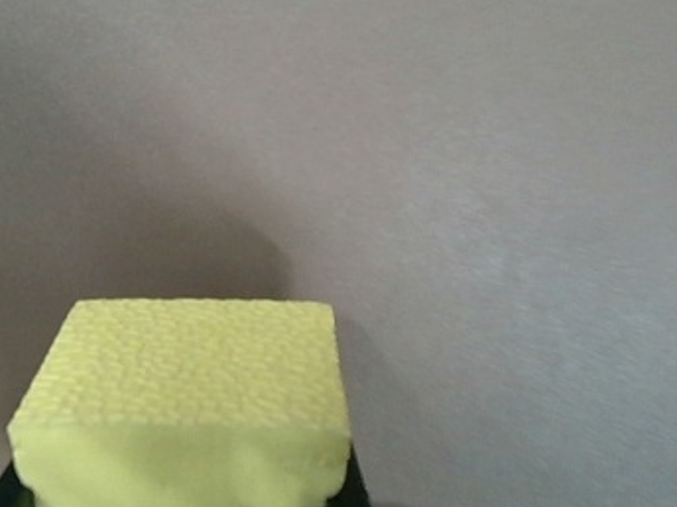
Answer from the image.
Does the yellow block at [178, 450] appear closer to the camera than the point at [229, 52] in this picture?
Yes
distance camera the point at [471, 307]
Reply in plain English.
Roughly 0.204m from the viewpoint.
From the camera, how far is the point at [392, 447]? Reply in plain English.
Somewhere near 0.211m.
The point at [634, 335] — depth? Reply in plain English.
I'd estimate 0.210m.
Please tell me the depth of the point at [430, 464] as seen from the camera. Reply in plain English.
Maybe 0.214m.
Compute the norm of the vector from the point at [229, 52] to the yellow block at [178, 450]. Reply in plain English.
Roughly 0.099m in a straight line.
